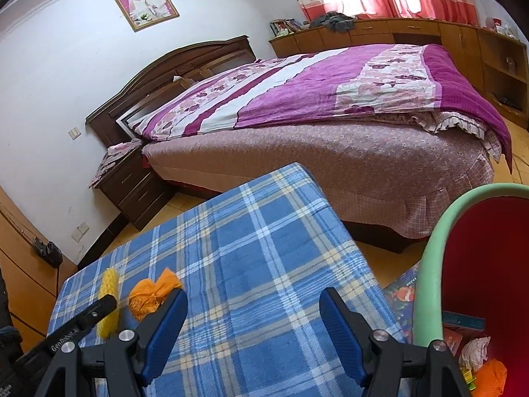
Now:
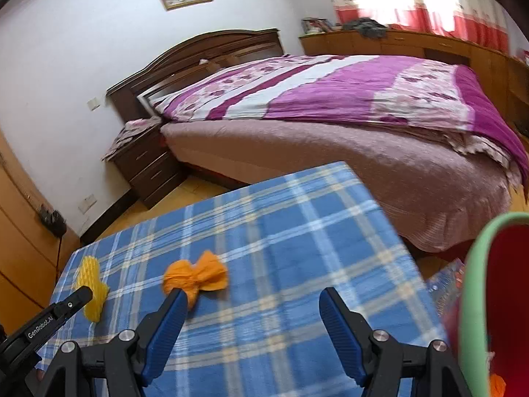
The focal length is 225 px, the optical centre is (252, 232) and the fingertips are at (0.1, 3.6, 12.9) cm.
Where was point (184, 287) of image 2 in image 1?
[146, 303]
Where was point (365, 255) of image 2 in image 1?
[310, 257]
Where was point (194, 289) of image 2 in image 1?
[156, 305]
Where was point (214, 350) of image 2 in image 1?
[174, 359]
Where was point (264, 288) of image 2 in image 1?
[213, 299]
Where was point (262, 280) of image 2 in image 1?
[212, 291]
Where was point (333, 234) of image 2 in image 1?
[279, 239]
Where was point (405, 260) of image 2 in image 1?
[353, 257]
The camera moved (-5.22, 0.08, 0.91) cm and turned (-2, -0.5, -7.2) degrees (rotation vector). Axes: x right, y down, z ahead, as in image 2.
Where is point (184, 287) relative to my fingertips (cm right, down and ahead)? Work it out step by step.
Same point in image 1: (146, 303)
Lens distortion: too large to triangulate
Depth ≈ 20.2 cm
Right of the camera ≈ -6.5 cm
Down from the camera ≈ 5.2 cm
Offset = (right, down, depth) − fingertips = (-6.5, 5.2, 20.2) − (0.1, 3.6, 12.9) = (-6.6, 1.6, 7.3) cm
Between the fingers? no
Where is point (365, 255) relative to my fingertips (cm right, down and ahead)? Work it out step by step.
Same point in image 1: (310, 257)
Lens distortion: too large to triangulate
Depth ≈ 18.4 cm
Right of the camera ≈ 10.2 cm
Down from the camera ≈ 2.0 cm
Offset = (right, down, depth) − fingertips = (10.2, 2.0, 18.4) − (0.1, 3.6, 12.9) = (10.1, -1.6, 5.5) cm
Between the fingers? no
